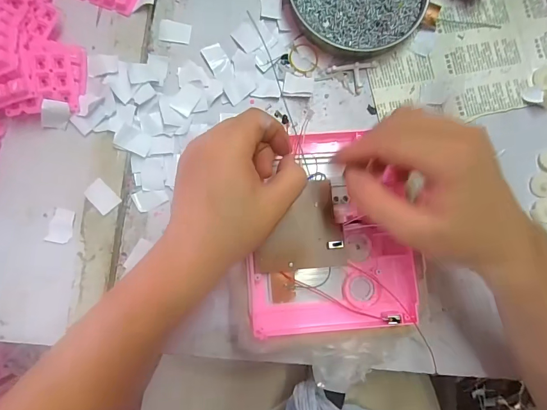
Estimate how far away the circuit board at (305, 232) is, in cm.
28.8
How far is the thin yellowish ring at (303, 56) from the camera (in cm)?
34.2
